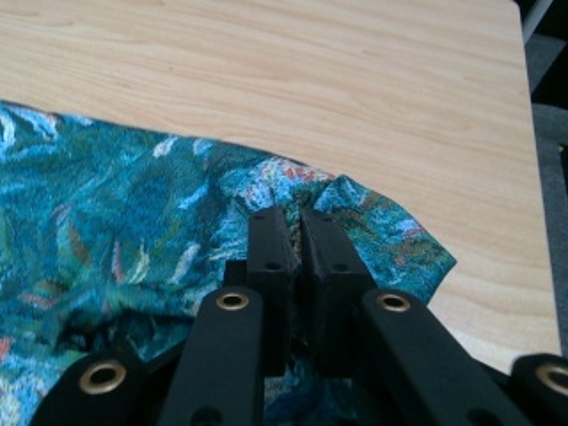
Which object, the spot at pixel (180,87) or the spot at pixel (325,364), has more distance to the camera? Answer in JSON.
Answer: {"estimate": "spot at pixel (180,87)"}
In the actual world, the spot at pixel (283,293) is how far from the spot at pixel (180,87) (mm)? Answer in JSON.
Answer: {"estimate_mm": 208}
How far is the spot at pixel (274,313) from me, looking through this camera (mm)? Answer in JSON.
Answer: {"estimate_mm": 79}
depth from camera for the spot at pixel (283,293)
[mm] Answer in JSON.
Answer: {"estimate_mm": 79}
